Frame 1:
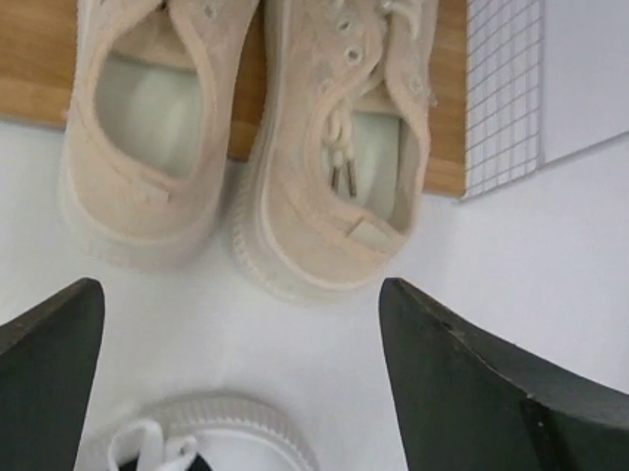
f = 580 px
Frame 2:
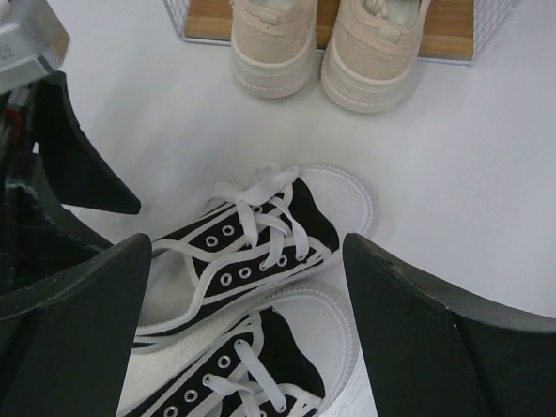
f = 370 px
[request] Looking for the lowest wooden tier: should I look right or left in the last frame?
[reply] right
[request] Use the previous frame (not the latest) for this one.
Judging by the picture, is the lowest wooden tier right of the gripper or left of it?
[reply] left
